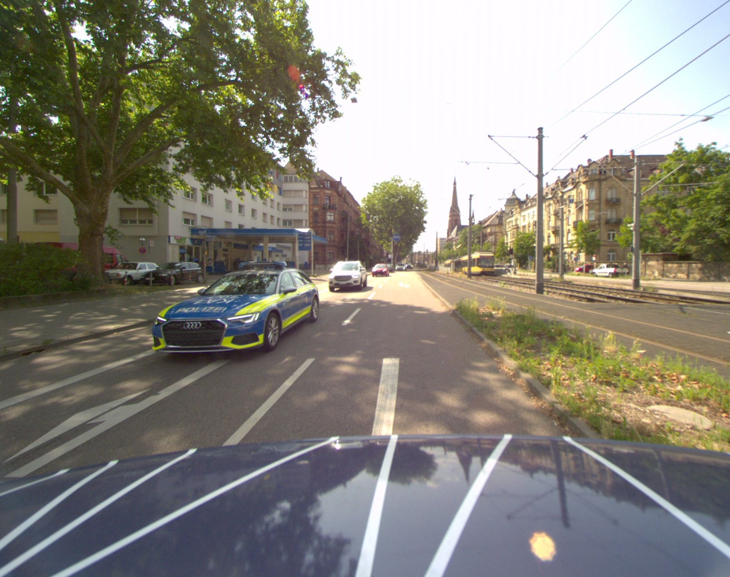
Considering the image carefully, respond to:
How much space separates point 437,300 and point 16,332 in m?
12.3

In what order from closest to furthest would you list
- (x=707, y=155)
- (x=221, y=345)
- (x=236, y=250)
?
(x=221, y=345) → (x=707, y=155) → (x=236, y=250)

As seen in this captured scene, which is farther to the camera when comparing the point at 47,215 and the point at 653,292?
the point at 47,215

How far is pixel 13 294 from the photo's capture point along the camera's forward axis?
39.4ft

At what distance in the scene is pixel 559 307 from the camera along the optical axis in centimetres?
1080

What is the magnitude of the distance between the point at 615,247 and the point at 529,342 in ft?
207

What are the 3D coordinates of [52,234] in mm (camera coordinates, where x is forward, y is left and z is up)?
(36357, 31027, 5457)

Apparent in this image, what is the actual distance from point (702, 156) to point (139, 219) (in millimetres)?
53251

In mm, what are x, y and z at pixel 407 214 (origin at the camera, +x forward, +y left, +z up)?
(67394, -8929, 15167)

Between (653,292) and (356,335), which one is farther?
(653,292)

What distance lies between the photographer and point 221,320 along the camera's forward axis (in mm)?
5533

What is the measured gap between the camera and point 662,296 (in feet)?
47.4

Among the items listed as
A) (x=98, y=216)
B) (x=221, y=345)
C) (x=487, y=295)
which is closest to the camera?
(x=221, y=345)

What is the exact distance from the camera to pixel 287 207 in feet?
211

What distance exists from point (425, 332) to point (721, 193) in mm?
33776

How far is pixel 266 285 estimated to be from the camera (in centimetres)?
772

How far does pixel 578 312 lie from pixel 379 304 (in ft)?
22.5

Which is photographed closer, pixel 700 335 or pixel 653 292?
pixel 700 335

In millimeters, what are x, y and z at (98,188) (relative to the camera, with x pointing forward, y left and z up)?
(16767, 12441, 4728)

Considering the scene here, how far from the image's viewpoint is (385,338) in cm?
743

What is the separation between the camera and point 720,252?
25.3m

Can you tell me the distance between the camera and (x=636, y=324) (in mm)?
7796

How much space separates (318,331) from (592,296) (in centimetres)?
1361
